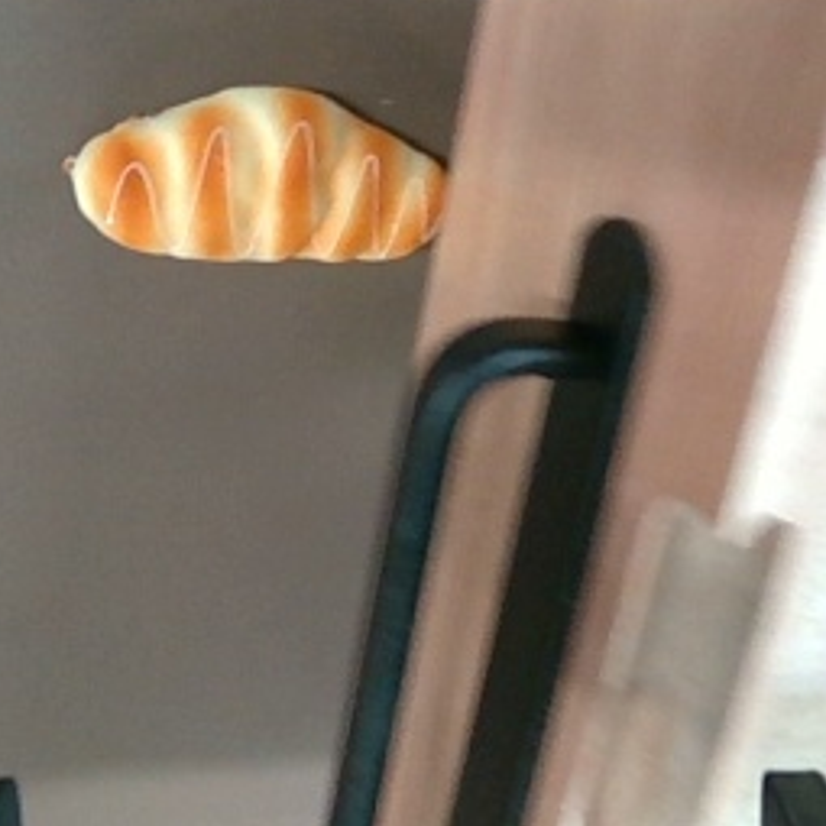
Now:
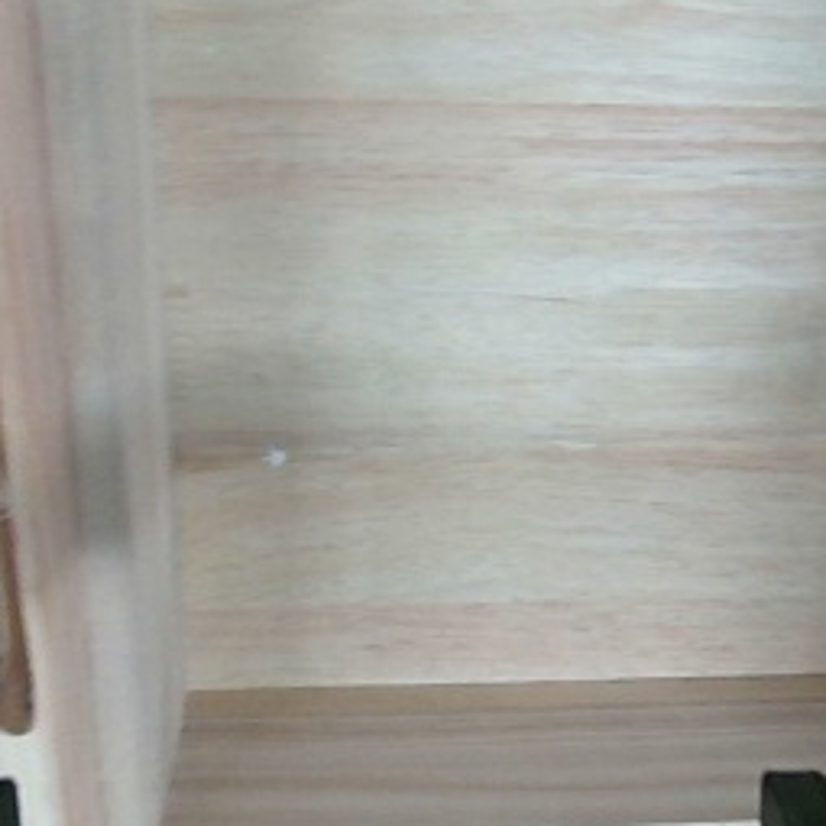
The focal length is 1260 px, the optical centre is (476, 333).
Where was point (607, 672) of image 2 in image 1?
out of view
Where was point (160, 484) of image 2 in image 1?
hidden
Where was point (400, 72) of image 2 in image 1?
out of view
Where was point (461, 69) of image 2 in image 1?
out of view
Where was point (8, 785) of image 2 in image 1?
on the gripper
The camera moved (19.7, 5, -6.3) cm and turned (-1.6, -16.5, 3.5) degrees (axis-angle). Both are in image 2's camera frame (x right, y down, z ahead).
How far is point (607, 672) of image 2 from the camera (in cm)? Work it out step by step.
Match in image 1: out of view, so can't triangulate
Estimated depth: about 41.2 cm
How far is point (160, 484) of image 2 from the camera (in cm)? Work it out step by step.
Match in image 1: hidden, so can't triangulate
Estimated depth: about 34.9 cm
